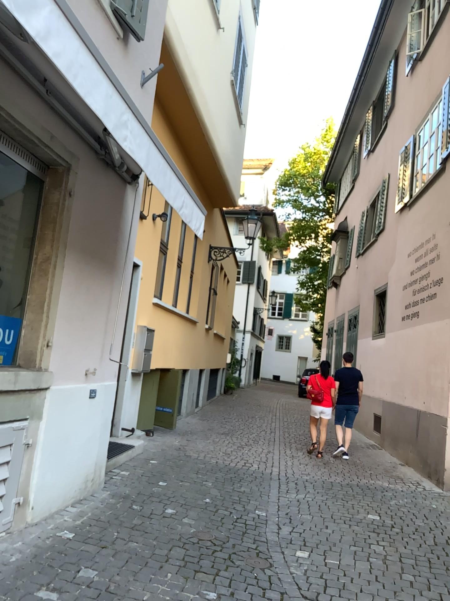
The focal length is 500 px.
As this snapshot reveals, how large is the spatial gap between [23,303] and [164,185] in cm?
144

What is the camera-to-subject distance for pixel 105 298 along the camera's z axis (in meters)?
4.52

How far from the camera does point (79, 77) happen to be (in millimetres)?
2164

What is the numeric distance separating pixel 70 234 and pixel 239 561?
2.67 m

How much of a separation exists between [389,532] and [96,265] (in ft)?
11.3

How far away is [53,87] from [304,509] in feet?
13.6

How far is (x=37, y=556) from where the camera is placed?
122 inches

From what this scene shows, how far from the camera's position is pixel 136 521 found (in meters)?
3.92

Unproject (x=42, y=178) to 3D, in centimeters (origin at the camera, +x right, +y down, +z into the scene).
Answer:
(-139, -88, 382)

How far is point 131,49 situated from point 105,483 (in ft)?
13.1

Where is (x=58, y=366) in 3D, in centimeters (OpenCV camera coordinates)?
(-126, 55, 381)

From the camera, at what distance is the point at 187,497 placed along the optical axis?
183 inches

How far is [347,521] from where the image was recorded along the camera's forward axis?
455cm

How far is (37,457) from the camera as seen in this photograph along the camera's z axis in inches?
140

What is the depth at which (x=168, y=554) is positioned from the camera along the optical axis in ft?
11.3

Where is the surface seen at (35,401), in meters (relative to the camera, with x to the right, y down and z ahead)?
(-1.32, 0.75, 3.49)

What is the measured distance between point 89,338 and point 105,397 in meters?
0.62

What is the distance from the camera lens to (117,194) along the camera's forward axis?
4.62 m
